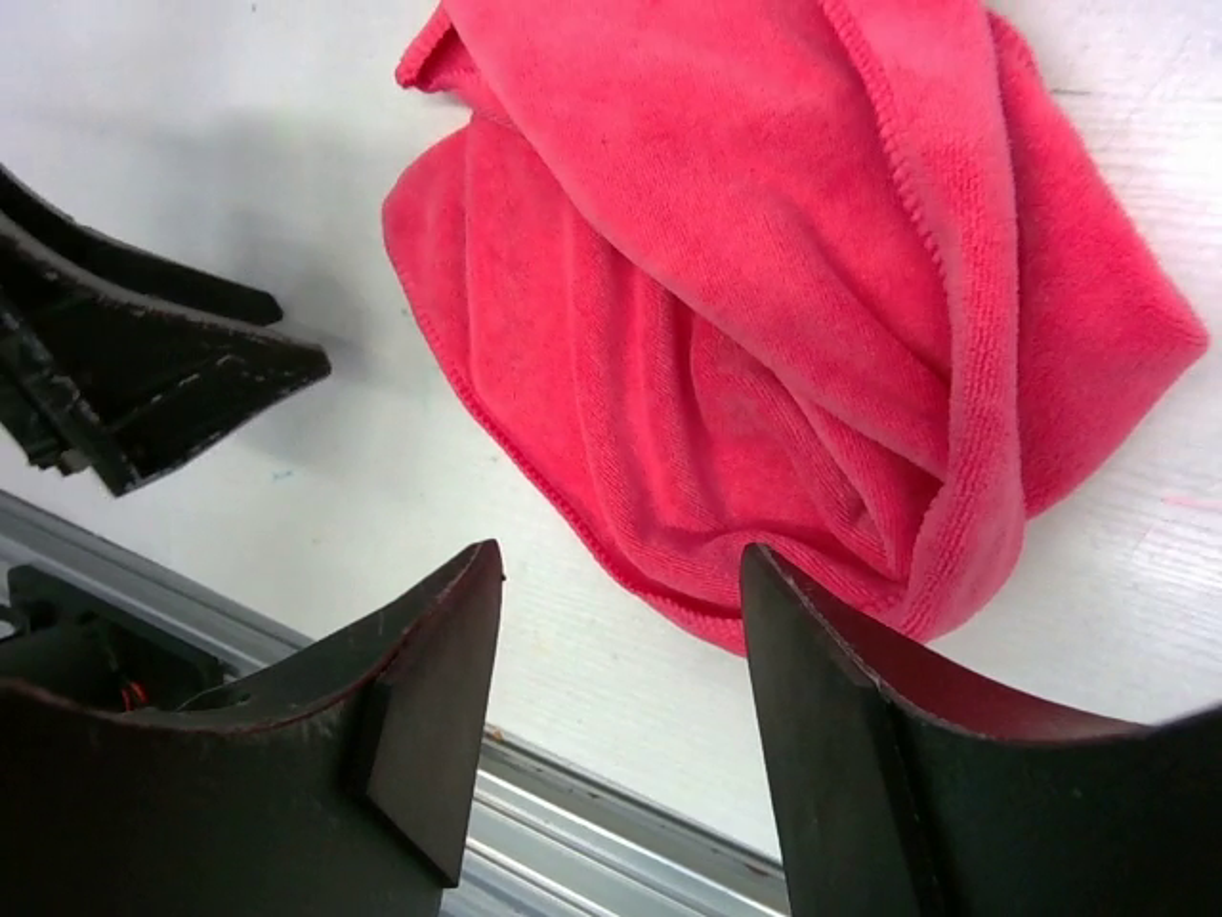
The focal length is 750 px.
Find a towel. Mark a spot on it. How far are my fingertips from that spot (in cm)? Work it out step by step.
Where the fingertips would meet: pixel (619, 561), depth ≈ 14.9 cm
Towel: pixel (787, 276), depth ≈ 20.9 cm
Forward = object depth - fingertip depth = 20.9 - 14.9 = 6.0 cm
Right of the fingertips ≈ 4.6 cm
Down from the fingertips ≈ -7.2 cm
Distance = sqrt(forward^2 + right^2 + down^2) = sqrt(6.0^2 + 4.6^2 + (-7.2)^2) = 10.4 cm
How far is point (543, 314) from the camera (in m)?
0.271
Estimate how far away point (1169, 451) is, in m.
0.205
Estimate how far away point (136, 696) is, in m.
0.441
